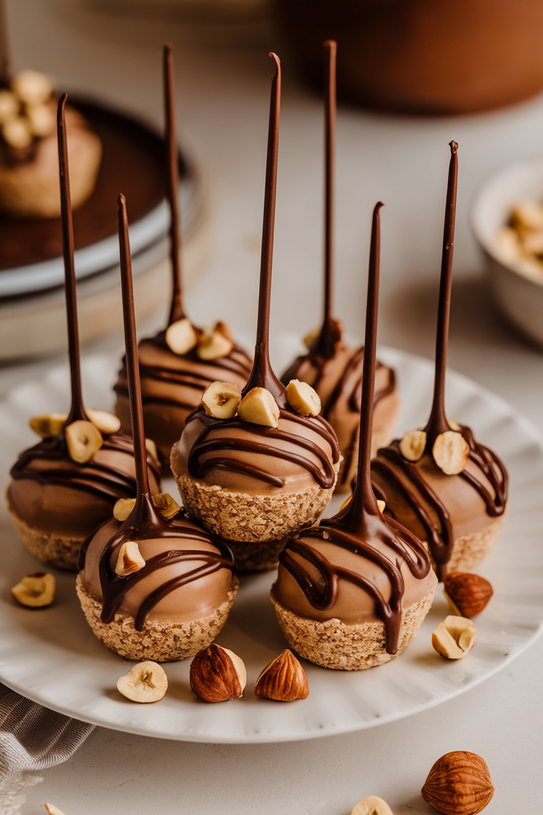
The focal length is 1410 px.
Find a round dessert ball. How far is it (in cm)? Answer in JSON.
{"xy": [156, 591], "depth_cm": 33.7}
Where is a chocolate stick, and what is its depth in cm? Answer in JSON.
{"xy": [267, 253], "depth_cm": 32.9}
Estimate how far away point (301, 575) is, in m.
0.34
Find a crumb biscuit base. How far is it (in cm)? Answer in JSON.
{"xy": [252, 510], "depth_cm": 34.5}
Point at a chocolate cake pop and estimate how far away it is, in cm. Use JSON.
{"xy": [260, 441], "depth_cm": 34.2}
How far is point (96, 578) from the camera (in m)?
0.34
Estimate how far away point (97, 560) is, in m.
0.35
